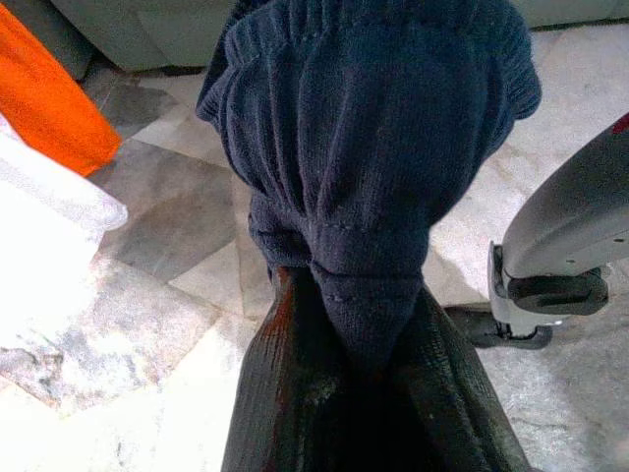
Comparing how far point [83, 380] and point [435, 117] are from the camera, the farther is point [83, 380].
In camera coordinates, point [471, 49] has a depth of 6.5 cm.
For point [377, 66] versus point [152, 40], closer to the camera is point [377, 66].
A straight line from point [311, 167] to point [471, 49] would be 3.3 cm long.
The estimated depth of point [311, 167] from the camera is 6.8 cm.
